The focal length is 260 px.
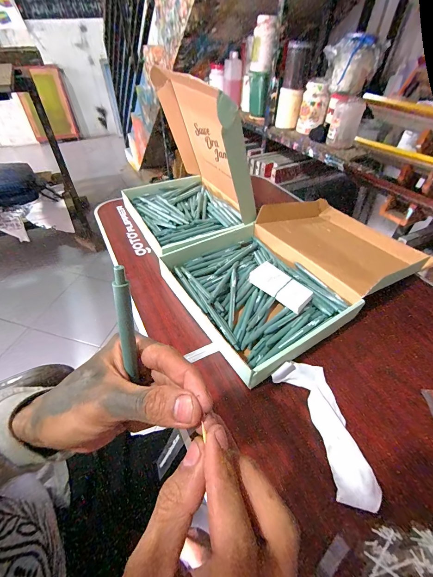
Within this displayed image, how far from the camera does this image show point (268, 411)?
0.378 meters

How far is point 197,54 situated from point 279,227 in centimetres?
111.7

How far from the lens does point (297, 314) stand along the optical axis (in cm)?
46.4

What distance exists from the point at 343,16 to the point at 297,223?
0.701m

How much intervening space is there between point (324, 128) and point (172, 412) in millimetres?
1079

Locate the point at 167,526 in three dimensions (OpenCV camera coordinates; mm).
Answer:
(-24, 119, 129)

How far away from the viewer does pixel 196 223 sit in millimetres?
629

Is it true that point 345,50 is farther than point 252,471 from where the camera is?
Yes

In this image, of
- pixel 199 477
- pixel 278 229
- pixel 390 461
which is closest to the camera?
pixel 199 477

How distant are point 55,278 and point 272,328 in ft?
5.165

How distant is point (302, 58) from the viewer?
3.005 feet

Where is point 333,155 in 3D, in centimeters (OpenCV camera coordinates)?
(41.1, -47.0, 91.0)

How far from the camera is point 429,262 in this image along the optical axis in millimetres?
563

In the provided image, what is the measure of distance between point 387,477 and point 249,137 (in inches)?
50.91

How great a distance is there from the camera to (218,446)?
0.458ft

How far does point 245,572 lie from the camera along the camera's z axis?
0.116 meters

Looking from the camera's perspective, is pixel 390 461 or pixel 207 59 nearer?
pixel 390 461

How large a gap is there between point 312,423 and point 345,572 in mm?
139

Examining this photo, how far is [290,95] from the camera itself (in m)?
0.997

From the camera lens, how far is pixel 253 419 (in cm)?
37.7

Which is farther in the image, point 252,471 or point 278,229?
point 278,229

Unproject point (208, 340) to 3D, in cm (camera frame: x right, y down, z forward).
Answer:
(-1.3, 9.0, 44.9)

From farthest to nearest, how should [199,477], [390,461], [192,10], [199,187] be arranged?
[192,10] → [199,187] → [390,461] → [199,477]
